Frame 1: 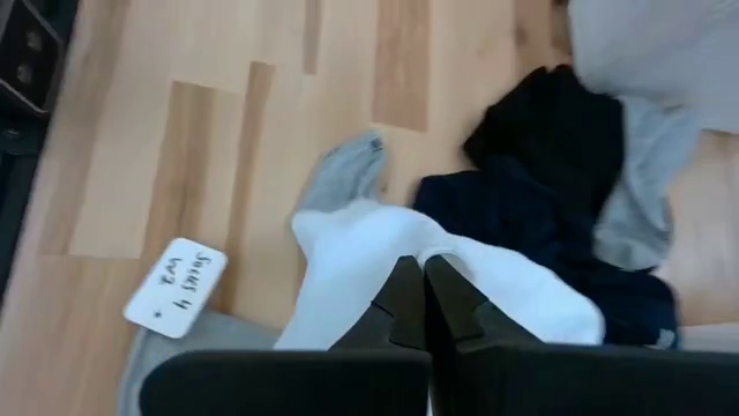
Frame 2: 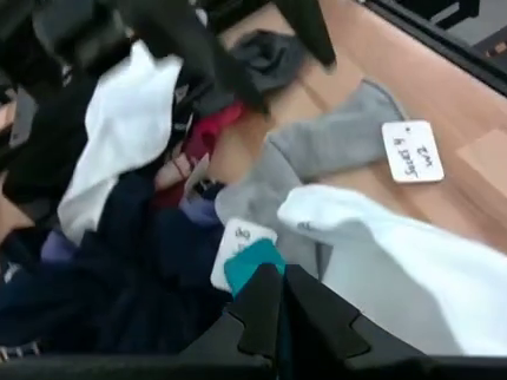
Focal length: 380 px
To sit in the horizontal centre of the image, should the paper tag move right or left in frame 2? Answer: left
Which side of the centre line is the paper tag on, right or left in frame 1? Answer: left
